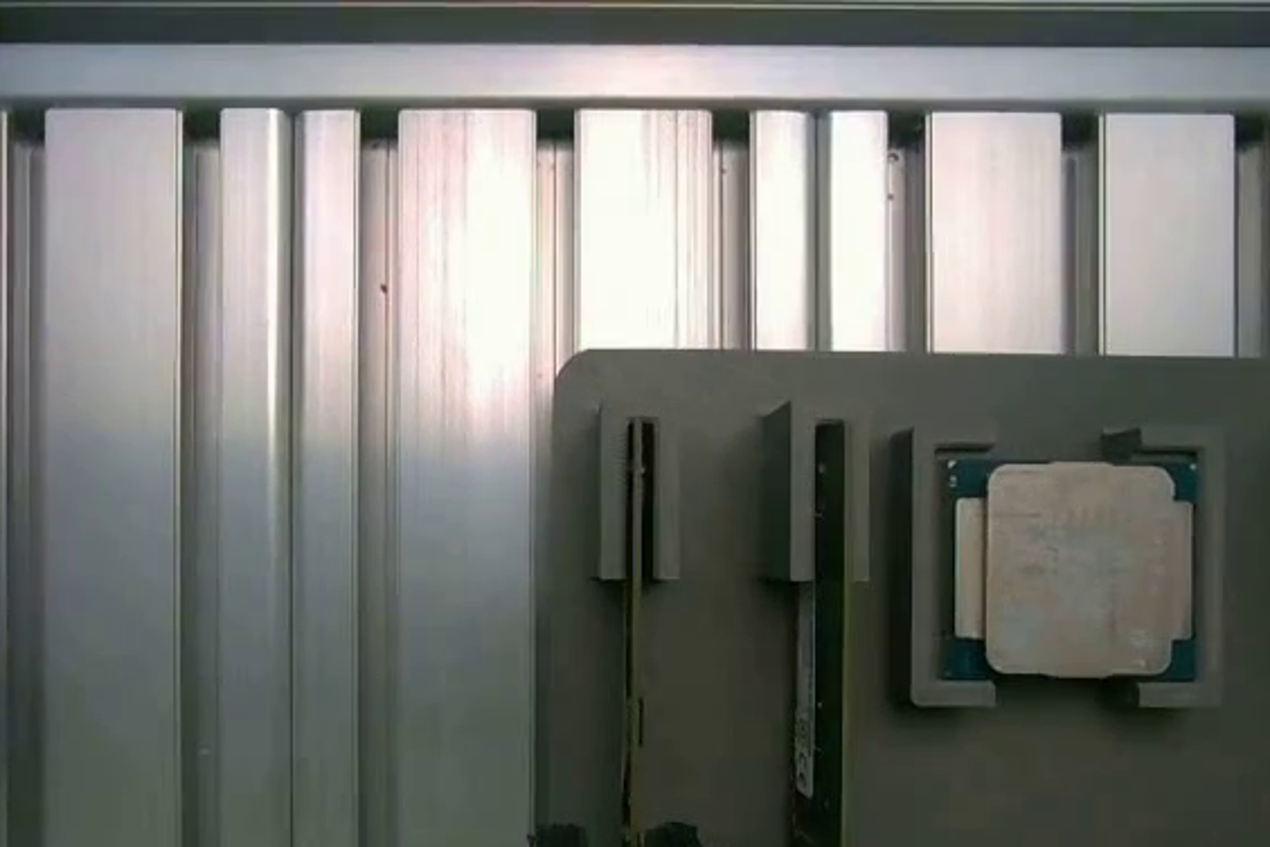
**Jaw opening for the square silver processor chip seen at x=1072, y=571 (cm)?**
about 4.3 centimeters

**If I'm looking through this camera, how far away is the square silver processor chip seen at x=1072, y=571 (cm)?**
about 17.8 centimeters

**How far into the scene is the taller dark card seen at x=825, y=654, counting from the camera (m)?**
about 0.171 meters

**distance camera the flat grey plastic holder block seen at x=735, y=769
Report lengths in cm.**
about 19.1 centimeters

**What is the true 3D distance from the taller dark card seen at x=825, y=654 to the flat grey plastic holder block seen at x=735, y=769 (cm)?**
about 3.6 centimeters

